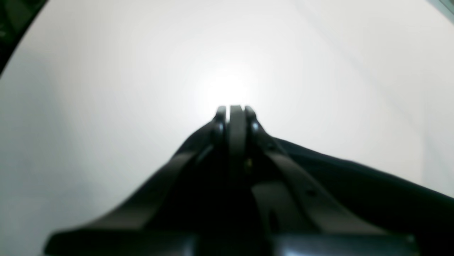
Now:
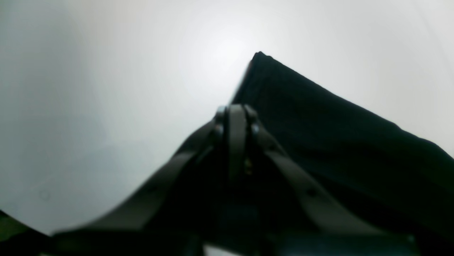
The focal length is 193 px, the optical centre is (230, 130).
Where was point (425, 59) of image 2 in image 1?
[360, 111]
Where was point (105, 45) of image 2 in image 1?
[87, 142]
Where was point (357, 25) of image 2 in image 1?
[294, 93]
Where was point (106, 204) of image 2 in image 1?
out of view
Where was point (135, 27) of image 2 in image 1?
[111, 124]
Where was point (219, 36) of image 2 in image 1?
[178, 121]
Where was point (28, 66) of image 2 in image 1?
[26, 166]
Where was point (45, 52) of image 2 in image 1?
[40, 153]
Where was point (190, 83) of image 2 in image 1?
[156, 163]
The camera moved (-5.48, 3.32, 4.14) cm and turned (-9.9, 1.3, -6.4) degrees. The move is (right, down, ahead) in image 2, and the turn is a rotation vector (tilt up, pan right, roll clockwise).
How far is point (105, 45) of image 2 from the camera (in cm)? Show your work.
In image 1: (87, 142)
Lens distortion: small
Corrected for the turn = (87, 142) rotated by (9.9, -1.3, 6.4) degrees = (80, 92)
Parallax in y = 92 − 45 = 47 px
Pixels from centre = 92 − 130 = -38 px
Depth = (focal length × move down − pixels from centre × move ahead) ÷ parallax = (193 × 3.32 − (-38) × 4.14) ÷ 47 = (640.76 − (-157.32)) ÷ 47 = 798.08 ÷ 47 = 17.0 cm
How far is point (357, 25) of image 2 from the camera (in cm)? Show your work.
In image 1: (294, 93)
Lens distortion: small
Corrected for the turn = (294, 93) rotated by (9.9, -1.3, 6.4) degrees = (298, 65)
Parallax in x = 298 − 357 = -59 px
Pixels from centre = 298 − 230 = 68 px
Depth = (focal length × move right − pixels from centre × move ahead) ÷ parallax = (193 × (-5.48) − 68 × 4.14) ÷ (-59) = (-1057.64 − 281.52) ÷ (-59) = -1339.16 ÷ (-59) = 22.7 cm
